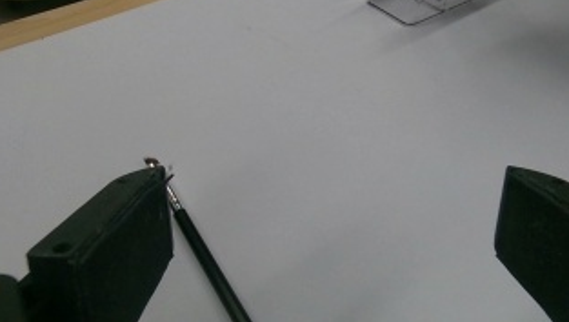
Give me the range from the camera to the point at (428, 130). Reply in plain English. The distance between the camera and the point at (428, 130) comes out to 257mm.
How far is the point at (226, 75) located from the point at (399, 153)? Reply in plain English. The segment joining the point at (226, 75) and the point at (399, 153) has a length of 143mm.
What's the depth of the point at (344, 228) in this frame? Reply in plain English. The estimated depth of the point at (344, 228) from the camera is 210mm.
